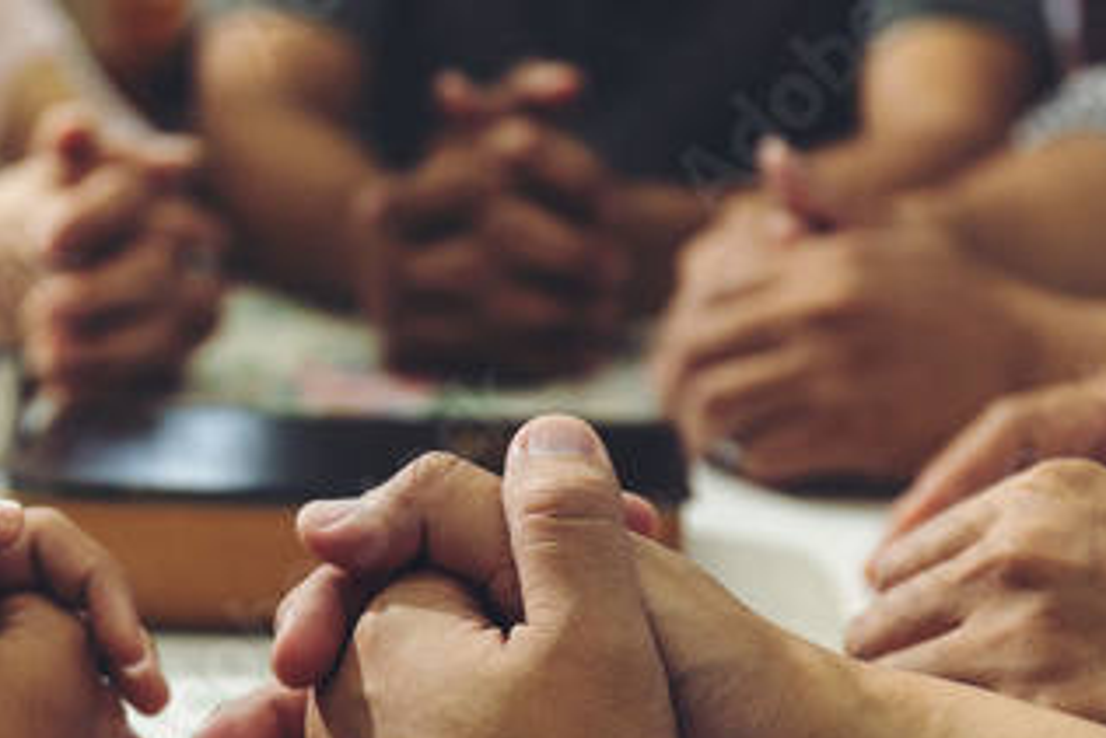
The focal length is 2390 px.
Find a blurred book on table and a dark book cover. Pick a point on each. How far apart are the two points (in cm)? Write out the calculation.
Blurred book on table: at (295, 452), depth ≈ 76.6 cm
Dark book cover: at (288, 452), depth ≈ 76.6 cm
Gap across the image ≈ 0.2 cm
Depth gap = 76.6 − 76.6 = 0.0 cm
Straight-line distance = √(gap across the image² + depth gap²) = √(0.2² + 0.0²) = 0.2 cm
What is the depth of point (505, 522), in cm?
57.2
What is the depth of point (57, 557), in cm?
62.0
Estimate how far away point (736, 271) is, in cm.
92.2
